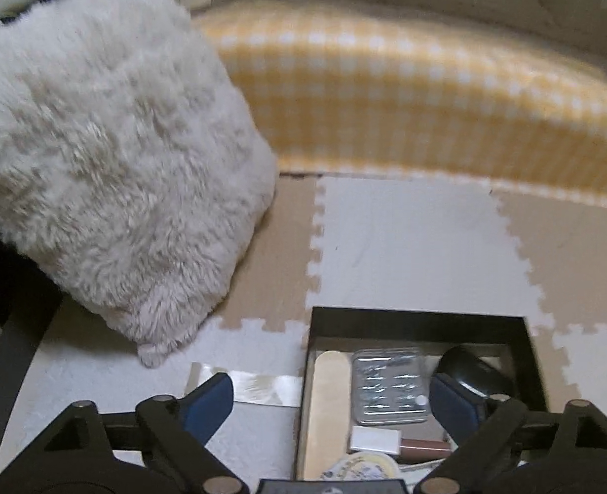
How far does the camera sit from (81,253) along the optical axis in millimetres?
261

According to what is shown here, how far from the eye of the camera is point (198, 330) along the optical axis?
37.6cm

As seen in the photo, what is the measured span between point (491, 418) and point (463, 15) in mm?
1625

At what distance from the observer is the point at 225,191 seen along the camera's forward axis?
37.8 cm

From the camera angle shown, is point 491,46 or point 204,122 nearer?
point 204,122

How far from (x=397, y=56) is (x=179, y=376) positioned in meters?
0.461

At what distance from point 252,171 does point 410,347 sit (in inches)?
10.32

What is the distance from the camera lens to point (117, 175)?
0.891ft

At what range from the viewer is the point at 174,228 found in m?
0.325

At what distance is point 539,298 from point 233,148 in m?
0.408

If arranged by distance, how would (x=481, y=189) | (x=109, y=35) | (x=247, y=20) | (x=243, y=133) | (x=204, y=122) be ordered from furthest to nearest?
1. (x=481, y=189)
2. (x=247, y=20)
3. (x=243, y=133)
4. (x=204, y=122)
5. (x=109, y=35)

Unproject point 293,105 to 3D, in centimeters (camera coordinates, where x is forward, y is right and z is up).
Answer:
(50.8, -1.6, 20.5)

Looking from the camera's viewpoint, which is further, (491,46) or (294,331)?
(491,46)

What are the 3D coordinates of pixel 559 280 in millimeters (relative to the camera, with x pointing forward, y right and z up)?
(412, 346, -36)

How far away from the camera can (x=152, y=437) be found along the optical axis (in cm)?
8.1

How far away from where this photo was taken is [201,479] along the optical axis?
0.057 metres

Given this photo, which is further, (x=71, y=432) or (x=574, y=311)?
(x=574, y=311)

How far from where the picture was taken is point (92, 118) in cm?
24.7

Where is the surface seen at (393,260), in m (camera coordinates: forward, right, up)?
(0.445, 0.111, -0.015)

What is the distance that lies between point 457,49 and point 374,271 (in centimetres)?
33.4

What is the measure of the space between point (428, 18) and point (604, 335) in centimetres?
125.1

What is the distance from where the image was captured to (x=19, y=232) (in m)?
0.227

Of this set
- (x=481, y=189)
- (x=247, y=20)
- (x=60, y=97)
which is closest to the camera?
(x=60, y=97)
